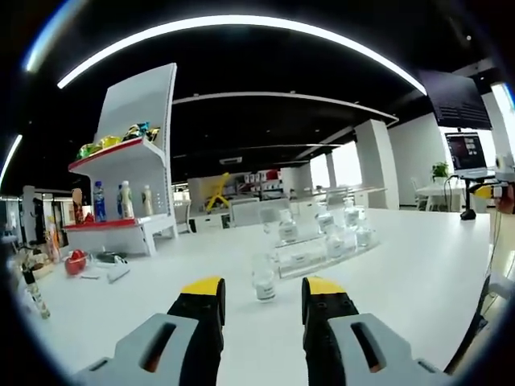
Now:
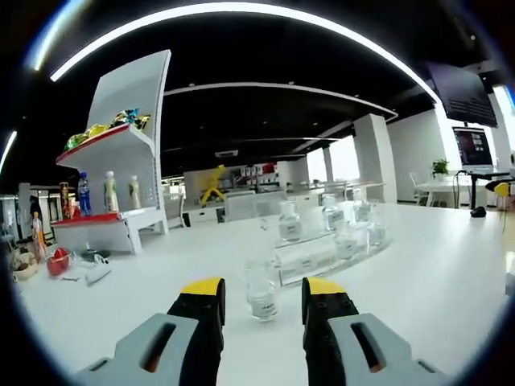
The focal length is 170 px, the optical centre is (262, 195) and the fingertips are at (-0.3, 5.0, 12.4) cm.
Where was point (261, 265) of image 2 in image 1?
[265, 258]
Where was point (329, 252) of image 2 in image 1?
[321, 252]
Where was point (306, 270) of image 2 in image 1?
[301, 265]
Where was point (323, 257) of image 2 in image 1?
[315, 256]
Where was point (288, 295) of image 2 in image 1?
[286, 285]
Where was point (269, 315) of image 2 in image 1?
[269, 297]
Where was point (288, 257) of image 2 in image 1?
[286, 256]
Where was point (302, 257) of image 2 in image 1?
[296, 255]
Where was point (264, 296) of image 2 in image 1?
[266, 281]
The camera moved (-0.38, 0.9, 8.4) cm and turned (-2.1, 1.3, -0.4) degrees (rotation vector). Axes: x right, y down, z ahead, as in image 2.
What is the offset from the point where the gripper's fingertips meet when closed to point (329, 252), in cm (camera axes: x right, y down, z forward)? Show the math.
In image 1: (321, 252)
Lens distortion: too large to triangulate
Depth ≈ 32.2 cm
Right of the camera ≈ 13.9 cm
Down from the camera ≈ 11.7 cm
From the fingertips = (right, down, depth) − fingertips = (13.9, 11.7, 32.2) − (-0.3, 5.0, 12.4) = (14.2, 6.7, 19.8) cm
If I closed now, would that point be between the fingertips? no
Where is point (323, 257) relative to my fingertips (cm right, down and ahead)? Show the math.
In image 1: (315, 256)
Lens distortion: too large to triangulate
Depth ≈ 31.5 cm
Right of the camera ≈ 12.5 cm
Down from the camera ≈ 12.6 cm
From the fingertips = (right, down, depth) − fingertips = (12.5, 12.6, 31.5) − (-0.3, 5.0, 12.4) = (12.8, 7.6, 19.1) cm
If I closed now, would that point be between the fingertips? no
